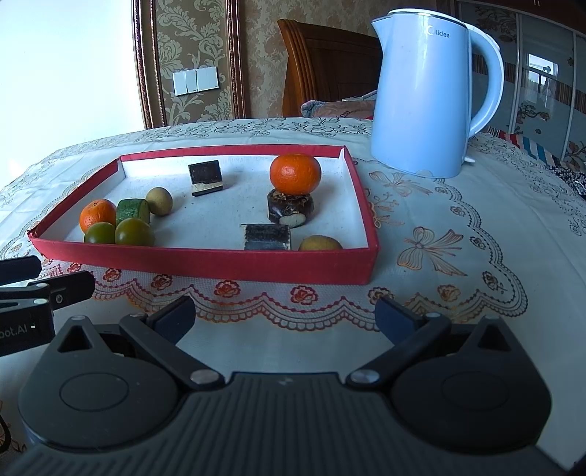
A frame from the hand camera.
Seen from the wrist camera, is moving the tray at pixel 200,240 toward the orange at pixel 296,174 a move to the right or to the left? right
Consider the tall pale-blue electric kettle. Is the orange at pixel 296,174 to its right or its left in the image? left
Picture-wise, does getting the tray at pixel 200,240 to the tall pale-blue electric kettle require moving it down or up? up
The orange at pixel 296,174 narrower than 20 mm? no
